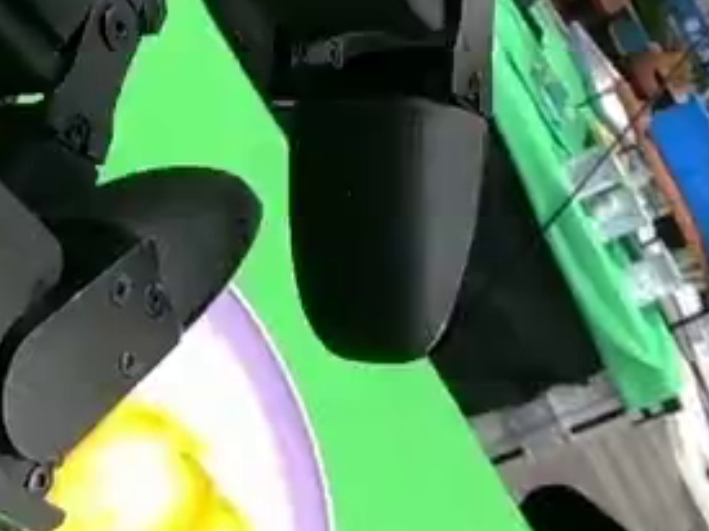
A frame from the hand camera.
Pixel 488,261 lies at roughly 122.6 centimeters from the camera.
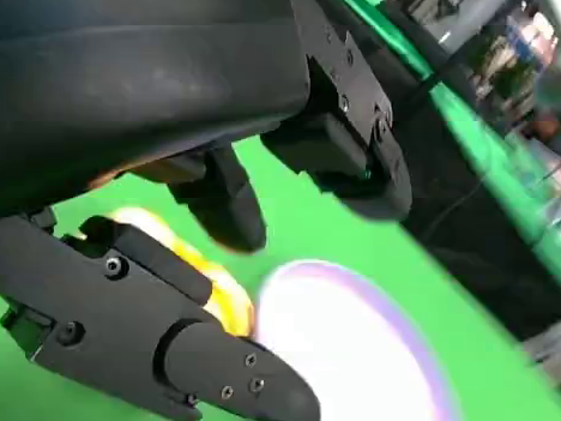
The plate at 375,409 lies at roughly 33.9 centimeters from the camera.
